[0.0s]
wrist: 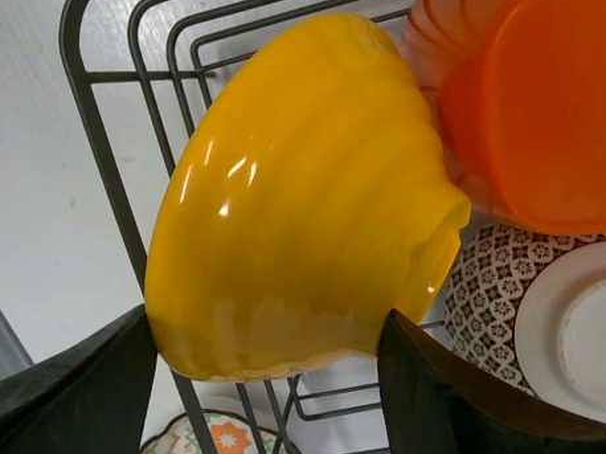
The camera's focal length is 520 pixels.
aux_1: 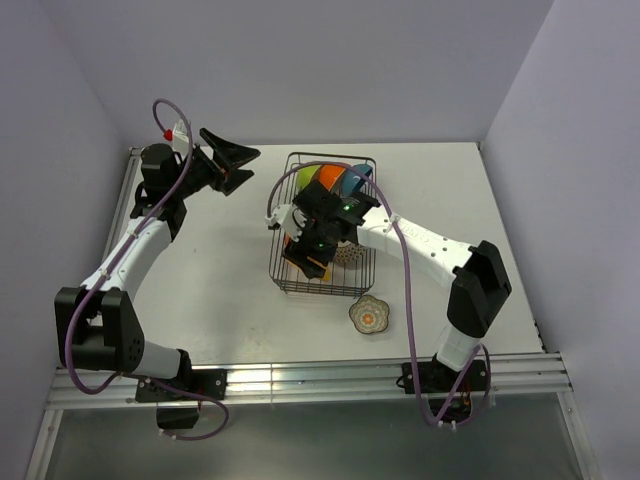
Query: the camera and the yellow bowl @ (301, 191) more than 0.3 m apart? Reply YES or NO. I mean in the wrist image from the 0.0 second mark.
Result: NO.
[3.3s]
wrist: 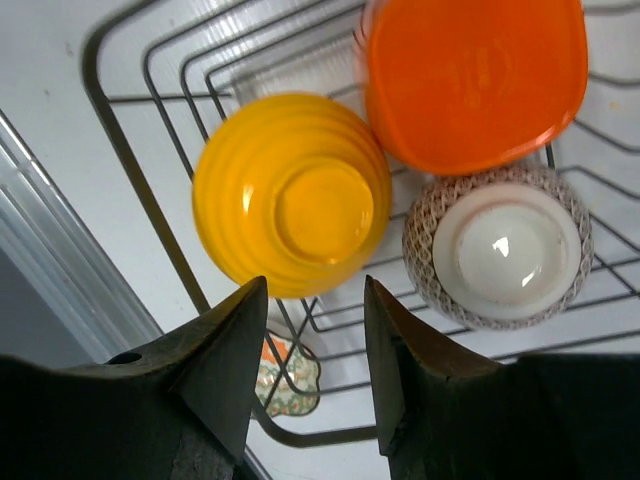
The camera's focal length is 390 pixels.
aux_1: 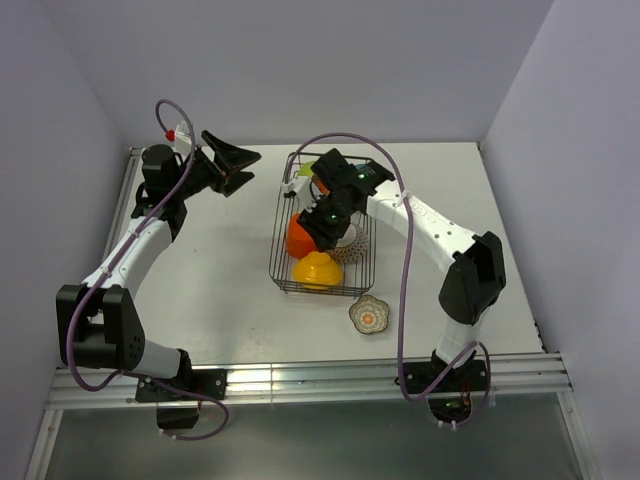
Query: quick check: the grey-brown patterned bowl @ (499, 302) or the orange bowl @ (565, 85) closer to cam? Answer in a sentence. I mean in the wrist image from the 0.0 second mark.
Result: Measured from the camera, the closer of the grey-brown patterned bowl @ (499, 302) and the orange bowl @ (565, 85) is the orange bowl.
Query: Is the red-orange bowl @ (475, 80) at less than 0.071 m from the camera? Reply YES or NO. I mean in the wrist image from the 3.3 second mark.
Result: NO.
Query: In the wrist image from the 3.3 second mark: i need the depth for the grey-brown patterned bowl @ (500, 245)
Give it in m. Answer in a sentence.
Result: Seen from the camera, the grey-brown patterned bowl @ (500, 245) lies at a depth of 0.202 m.
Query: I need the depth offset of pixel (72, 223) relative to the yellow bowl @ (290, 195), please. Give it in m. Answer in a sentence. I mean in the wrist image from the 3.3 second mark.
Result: Behind the yellow bowl @ (290, 195), at a greater camera distance, sits pixel (72, 223), by 0.143 m.
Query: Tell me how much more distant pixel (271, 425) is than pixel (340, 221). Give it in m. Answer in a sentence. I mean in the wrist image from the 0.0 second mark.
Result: Measured from the camera, pixel (271, 425) sits behind pixel (340, 221) by 0.187 m.
